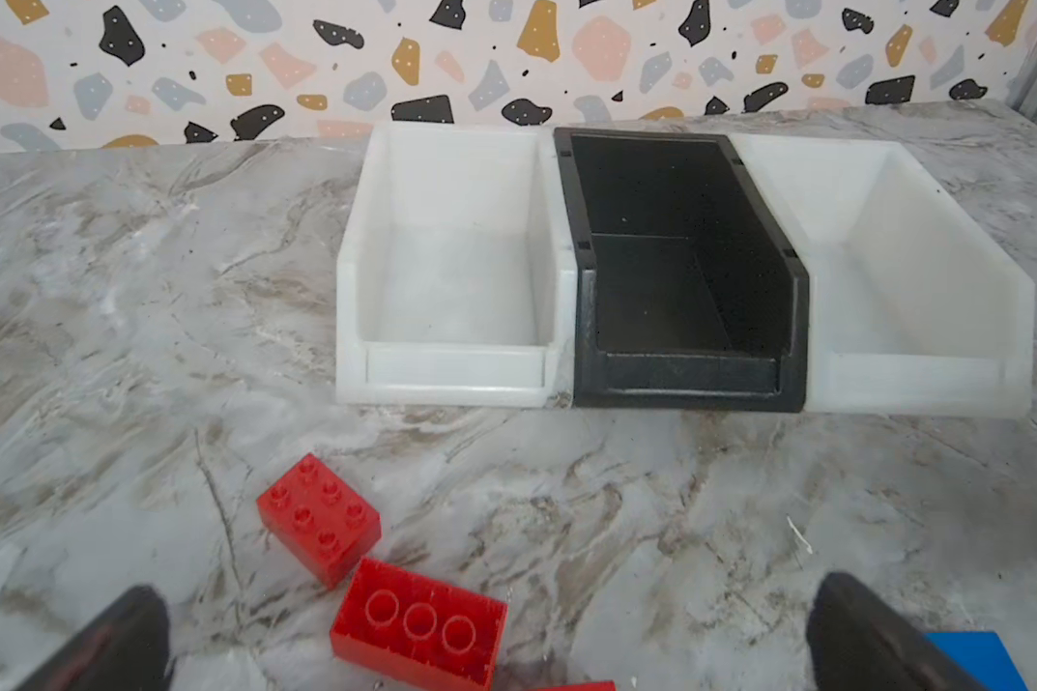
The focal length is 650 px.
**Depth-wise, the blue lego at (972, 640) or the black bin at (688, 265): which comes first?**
The blue lego

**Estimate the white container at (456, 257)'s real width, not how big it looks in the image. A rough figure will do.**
~5 inches

